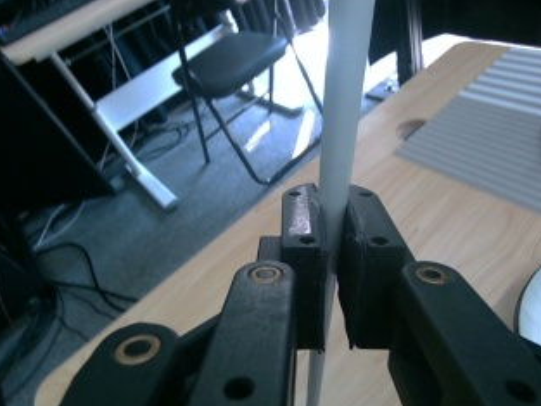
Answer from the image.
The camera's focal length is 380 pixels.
> For this image, determine the depth of the spot at (308, 304). Reply in plain English.
It's about 7.9 centimetres away.
> I'd like the distance from the camera to the white utensil handle at (346, 92). Reply in plain English.
Roughly 7.3 centimetres from the viewpoint.
> what is distance between the spot at (237, 251) and the white utensil handle at (346, 92)
Reply in plain English.
It comes to 39.8 centimetres.
> depth of the spot at (391, 215)
Reply in plain English.
About 42.2 centimetres.
> What's the distance from my viewpoint to the spot at (49, 94)? Reply in plain English.
Roughly 161.0 centimetres from the viewpoint.
> The spot at (334, 75) or the spot at (336, 344), which one's closer? Reply in plain English.
The spot at (334, 75).
> Is the spot at (237, 251) farther from the camera than the spot at (486, 14)? Answer yes or no.
No
> what is distance between the spot at (334, 75) and the spot at (486, 14)
Reply in plain English.
Just about 165.7 centimetres.
